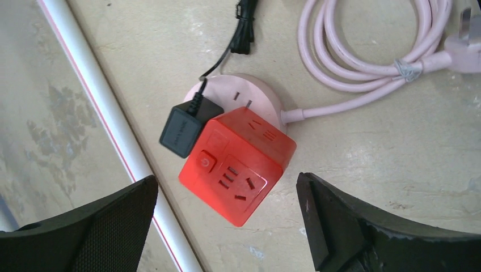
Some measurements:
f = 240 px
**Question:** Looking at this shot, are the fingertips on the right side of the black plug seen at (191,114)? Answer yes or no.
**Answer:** yes

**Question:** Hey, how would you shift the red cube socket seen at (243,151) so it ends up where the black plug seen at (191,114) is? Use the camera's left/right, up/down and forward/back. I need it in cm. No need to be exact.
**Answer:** left by 4 cm, up by 3 cm, forward by 2 cm

